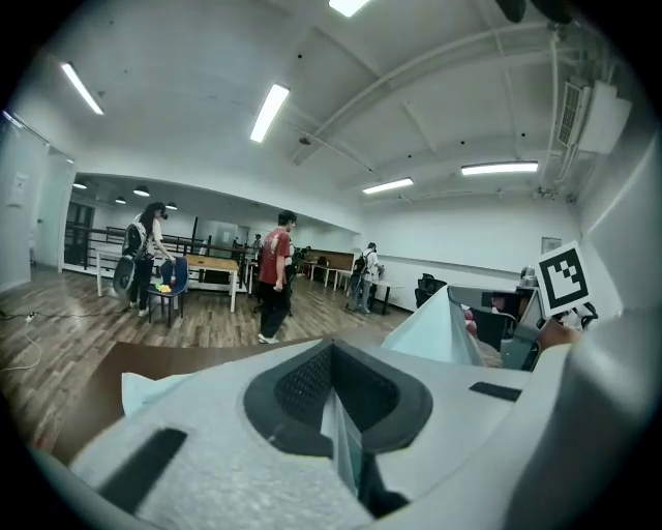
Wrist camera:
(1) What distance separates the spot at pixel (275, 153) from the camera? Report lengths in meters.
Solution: 3.27
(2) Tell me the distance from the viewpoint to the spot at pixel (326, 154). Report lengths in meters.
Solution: 3.14
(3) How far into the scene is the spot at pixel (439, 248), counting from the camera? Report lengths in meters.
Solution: 3.38
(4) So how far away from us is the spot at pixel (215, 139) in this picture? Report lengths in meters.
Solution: 2.42
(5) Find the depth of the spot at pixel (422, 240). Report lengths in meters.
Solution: 3.73
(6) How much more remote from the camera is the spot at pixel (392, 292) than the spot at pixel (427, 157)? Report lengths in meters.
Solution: 2.05
